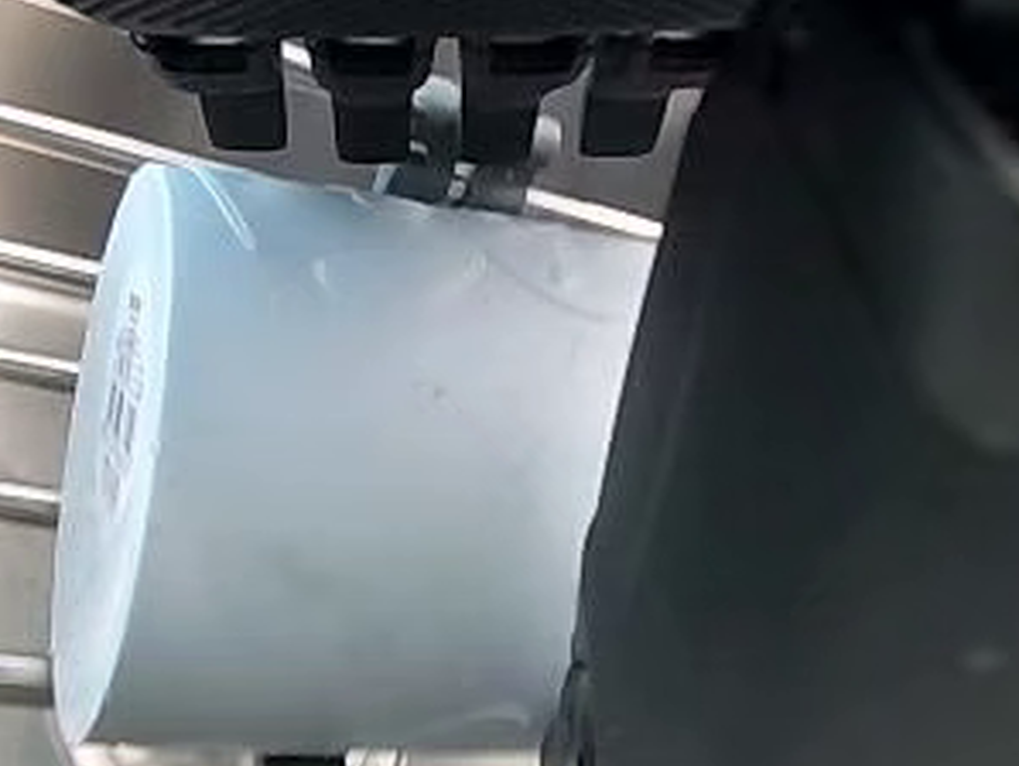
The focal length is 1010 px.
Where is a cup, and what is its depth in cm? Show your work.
Location: (347, 401)
Edge pixels: (292, 749), (385, 196)
Size in the image = sqrt((385 - 292)^2 + (749 - 196)^2) = 561 px
True size ≈ 6.3 cm
Depth = focal length * true size / size in the image = 1010 * 6.3 / 561 = 11.3 cm
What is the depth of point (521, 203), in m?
0.141
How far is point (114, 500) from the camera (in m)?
0.110
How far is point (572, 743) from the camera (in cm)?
8.0
